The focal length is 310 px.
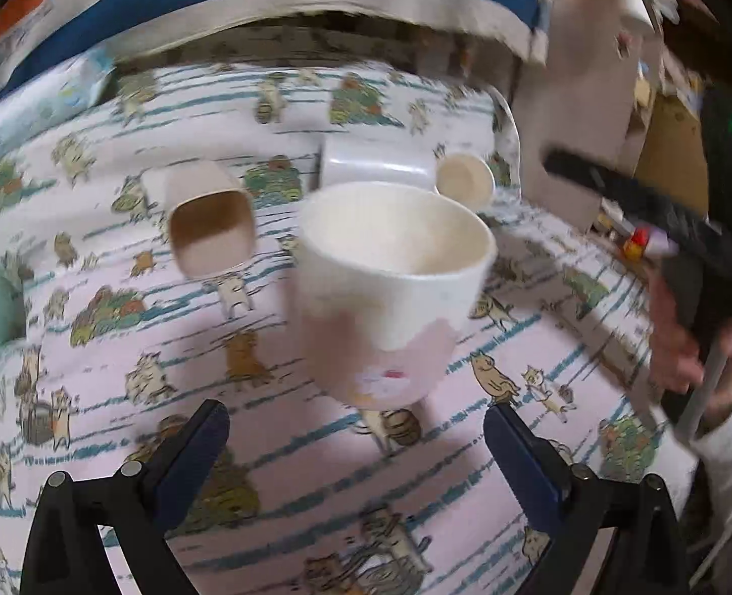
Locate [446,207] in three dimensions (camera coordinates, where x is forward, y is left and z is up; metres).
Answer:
(0.146, -0.040, 0.045)

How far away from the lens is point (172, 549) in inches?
3.35

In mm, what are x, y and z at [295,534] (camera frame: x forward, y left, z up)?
(106, 30, -104)

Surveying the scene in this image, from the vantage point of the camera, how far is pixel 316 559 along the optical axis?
9.8cm

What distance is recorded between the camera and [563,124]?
1.181ft

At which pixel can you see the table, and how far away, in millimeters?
[481, 507], 121 millimeters

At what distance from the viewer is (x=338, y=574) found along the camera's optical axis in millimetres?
94

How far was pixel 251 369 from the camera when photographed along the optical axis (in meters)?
0.169

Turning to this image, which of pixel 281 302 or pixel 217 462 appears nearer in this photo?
pixel 217 462

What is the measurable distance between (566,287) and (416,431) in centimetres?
23.7

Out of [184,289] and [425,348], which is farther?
[184,289]

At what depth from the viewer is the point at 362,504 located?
0.121 m

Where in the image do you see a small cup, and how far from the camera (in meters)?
(464, 176), 0.372 meters

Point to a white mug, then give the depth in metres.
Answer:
(375, 160), 0.279 metres

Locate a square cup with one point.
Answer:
(208, 219)

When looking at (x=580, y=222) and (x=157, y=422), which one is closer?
(x=157, y=422)

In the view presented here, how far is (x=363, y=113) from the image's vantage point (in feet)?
1.033

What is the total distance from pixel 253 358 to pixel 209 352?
29 mm

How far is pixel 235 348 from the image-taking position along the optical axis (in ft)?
0.585

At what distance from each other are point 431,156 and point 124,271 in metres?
0.315

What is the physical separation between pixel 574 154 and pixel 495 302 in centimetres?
13.8
